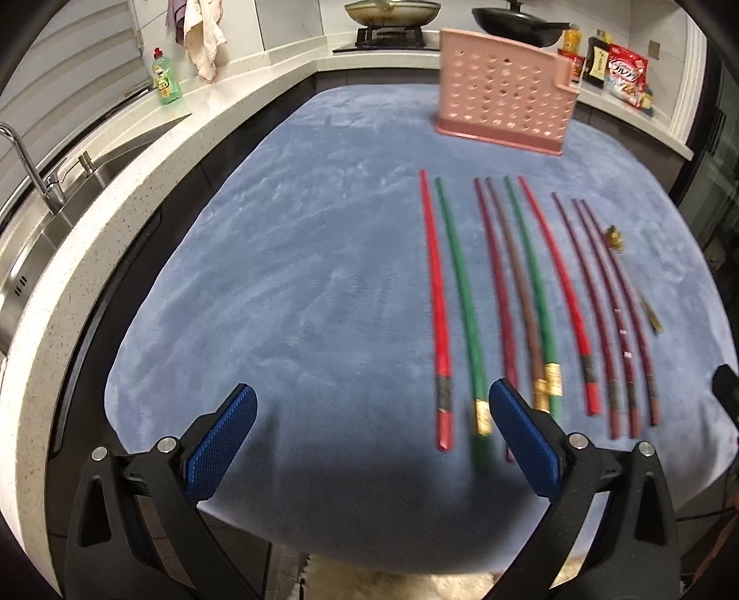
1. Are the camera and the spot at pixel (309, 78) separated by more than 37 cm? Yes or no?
yes
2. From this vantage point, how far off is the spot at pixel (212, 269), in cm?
22.3 cm
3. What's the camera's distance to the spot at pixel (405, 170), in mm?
281 mm
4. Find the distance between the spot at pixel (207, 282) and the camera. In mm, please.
215 mm
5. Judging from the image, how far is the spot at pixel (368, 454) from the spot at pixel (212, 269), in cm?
19.7 cm
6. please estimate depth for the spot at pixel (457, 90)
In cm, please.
25.7 cm
